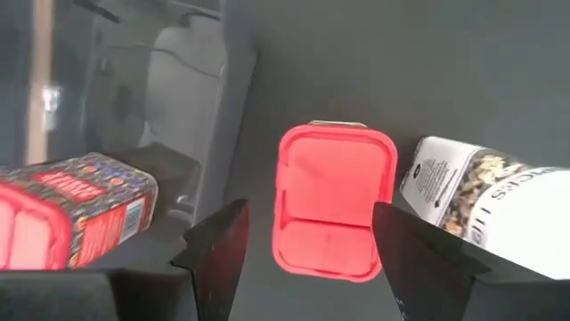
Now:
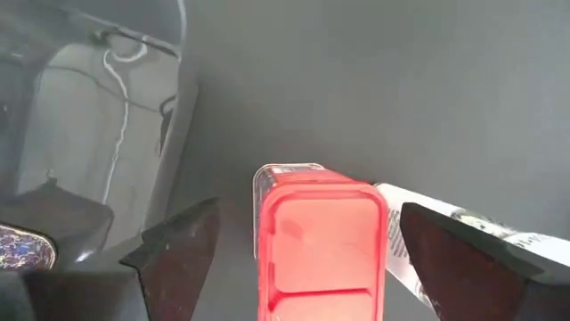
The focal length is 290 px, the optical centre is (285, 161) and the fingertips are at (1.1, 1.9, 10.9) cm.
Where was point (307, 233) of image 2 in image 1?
[317, 169]
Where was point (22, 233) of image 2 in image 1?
[138, 171]
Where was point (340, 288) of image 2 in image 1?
[343, 222]
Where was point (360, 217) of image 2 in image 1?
[367, 160]
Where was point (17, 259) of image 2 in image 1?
[134, 186]
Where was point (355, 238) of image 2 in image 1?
[362, 179]
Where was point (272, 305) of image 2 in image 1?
[283, 225]
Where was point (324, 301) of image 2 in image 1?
[328, 230]
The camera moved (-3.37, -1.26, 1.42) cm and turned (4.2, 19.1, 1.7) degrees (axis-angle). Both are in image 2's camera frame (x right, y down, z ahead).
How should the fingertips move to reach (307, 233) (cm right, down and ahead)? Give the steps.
In image 1: (317, 169)
Lens distortion: small
Corrected for the turn = (317, 169) rotated by (-4.2, -19.1, -1.7) degrees = (220, 191)
Disparity in x = 220 - 307 = -87 px
Pixels from centre = 220 - 285 = -65 px
Depth = (focal length * move right - pixels from centre * move ahead) / disparity = (290 * (-3.37) - (-65) * 1.42) / (-87) = (-977.3 - (-92.3)) / (-87) = -885 / (-87) = 10.2 cm
Right of the camera = (x - centre x) * depth / focal length = (307 - 285) * 10.2 / 290 = 0.8 cm
Down from the camera = (y - centre y) * depth / focal length = (233 - 161) * 10.2 / 290 = 2.5 cm
From the fingertips = (right, down, depth) - fingertips = (0.8, 2.5, 10.2) - (1.1, 1.9, 10.9) = (-0.3, 0.6, -0.7) cm
Is that point where the fingertips would close? yes
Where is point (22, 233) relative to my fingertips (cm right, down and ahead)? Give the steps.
In image 1: (138, 171)
Lens distortion: small
Corrected for the turn = (138, 171) rotated by (-4.2, -19.1, -1.7) degrees = (-16, 206)
Disparity in x = -16 - 22 = -38 px
Pixels from centre = -16 - 285 = -301 px
Depth = (focal length * move right - pixels from centre * move ahead) / disparity = (290 * (-3.37) - (-301) * 1.42) / (-38) = (-977.3 - (-427.42)) / (-38) = -549.88 / (-38) = 14.5 cm
Right of the camera ~ -13.3 cm
Down from the camera ~ 3.6 cm
From the fingertips = (right, down, depth) - fingertips = (-13.3, 3.6, 14.5) - (1.1, 1.9, 10.9) = (-14.4, 1.7, 3.6) cm
Is that point where the fingertips would close? no
